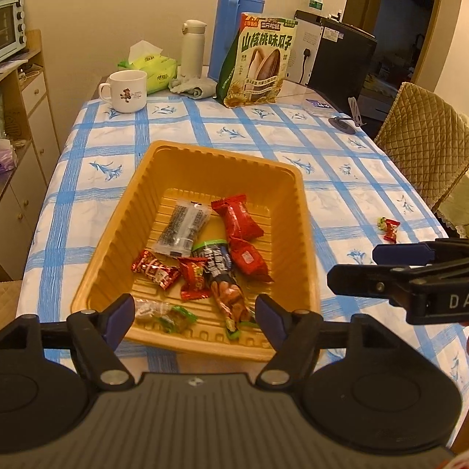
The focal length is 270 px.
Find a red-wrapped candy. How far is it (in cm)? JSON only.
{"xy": [164, 275], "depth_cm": 28.7}
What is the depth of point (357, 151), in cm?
56.8
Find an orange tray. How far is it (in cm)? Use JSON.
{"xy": [172, 171], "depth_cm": 38.4}
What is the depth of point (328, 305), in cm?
29.8
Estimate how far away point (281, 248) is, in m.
0.32
